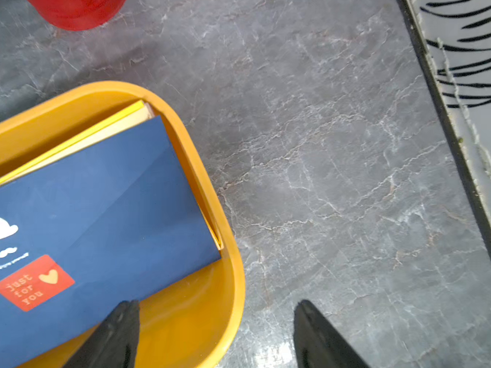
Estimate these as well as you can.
L/R of the navy envelope seen at (83, 205) w.r.t. gripper = left
sideways alignment to the orange-yellow storage box seen at (232, 251) = right: 0.8 centimetres
